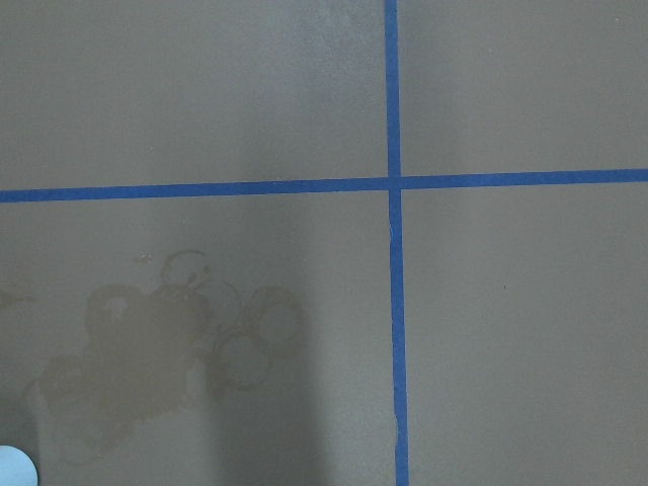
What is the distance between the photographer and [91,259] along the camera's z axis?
0.381 meters

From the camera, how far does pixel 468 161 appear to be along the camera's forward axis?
0.366 metres

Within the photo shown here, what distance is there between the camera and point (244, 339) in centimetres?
37.2

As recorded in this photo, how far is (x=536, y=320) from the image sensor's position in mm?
360

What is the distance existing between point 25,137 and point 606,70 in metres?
0.471

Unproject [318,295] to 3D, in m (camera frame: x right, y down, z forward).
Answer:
(-0.005, 0.043, 0.370)

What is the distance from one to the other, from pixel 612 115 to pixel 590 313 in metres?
0.154

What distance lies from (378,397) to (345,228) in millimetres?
135

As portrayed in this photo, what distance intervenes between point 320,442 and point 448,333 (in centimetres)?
13.2

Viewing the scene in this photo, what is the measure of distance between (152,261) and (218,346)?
87 millimetres

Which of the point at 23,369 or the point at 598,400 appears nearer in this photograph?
the point at 598,400

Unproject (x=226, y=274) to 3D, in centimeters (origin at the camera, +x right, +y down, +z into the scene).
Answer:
(-7.8, 2.7, 37.4)

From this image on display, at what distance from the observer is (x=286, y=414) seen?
14.52 inches

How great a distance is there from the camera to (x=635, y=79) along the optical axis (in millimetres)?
361

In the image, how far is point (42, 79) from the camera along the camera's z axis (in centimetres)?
38.8

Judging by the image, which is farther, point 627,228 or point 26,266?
point 26,266

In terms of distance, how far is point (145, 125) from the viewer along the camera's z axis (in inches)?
15.03

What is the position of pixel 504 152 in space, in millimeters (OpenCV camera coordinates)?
(141, -70, 365)

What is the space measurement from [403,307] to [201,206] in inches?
7.08

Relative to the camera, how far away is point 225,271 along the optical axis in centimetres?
37.4
